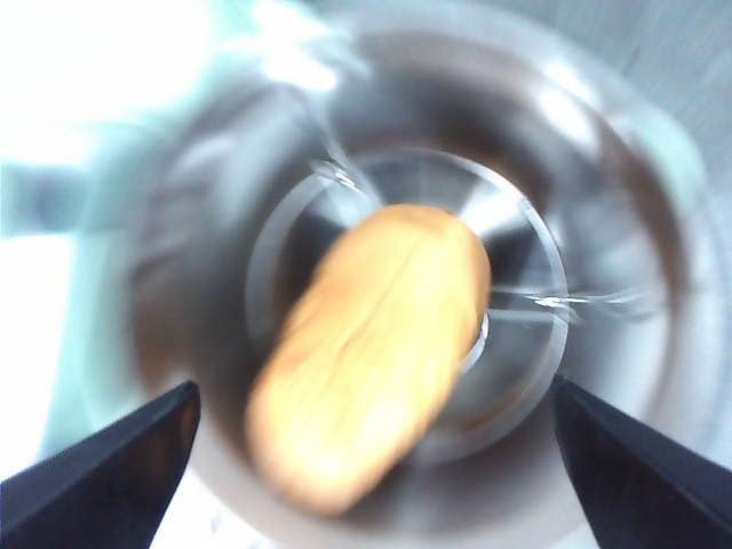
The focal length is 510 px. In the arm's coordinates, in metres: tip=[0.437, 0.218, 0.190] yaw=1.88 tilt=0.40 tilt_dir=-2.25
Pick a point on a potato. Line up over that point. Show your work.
Potato: pixel (357, 378)
Spot straight below the gripper: (392, 380)
Offset right in the image ≈ -0.009 m
Offset up in the image ≈ 0.000 m
Image right, in the arm's axes = (cos(yaw), sin(yaw)) = (cos(1.88), sin(1.88)) = (-0.304, 0.953)
Image up, in the arm's axes = (-sin(yaw), cos(yaw)) = (-0.953, -0.304)
Move = offset right * image right + offset up * image up = -0.009 * (-0.304, 0.953) + 0.000 * (-0.953, -0.304) = (0.003, -0.009) m
Target = tip + move = (0.437, 0.218) + (0.003, -0.009) = (0.440, 0.209) m
Distance to move = sqrt(0.003^2 + (-0.009)^2) = 0.009 m
Already lined up (within 0.02 m)? 0.009 < 0.02, so yes
